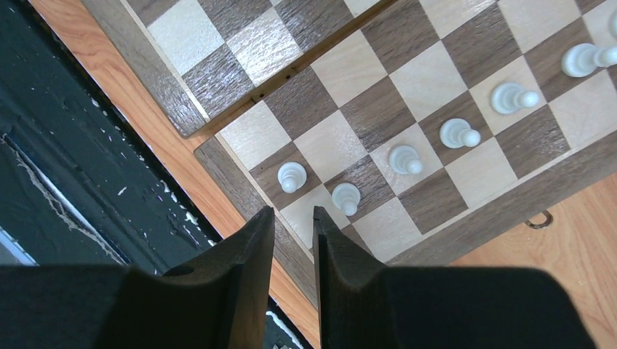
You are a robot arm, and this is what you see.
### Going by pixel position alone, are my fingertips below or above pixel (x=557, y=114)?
below

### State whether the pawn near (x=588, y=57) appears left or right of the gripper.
right

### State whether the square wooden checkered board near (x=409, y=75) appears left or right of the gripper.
right

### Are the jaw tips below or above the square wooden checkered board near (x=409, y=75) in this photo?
below

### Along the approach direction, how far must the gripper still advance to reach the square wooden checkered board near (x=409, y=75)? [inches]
approximately 2.4 in

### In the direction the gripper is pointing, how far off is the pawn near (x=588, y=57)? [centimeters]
approximately 5.6 cm

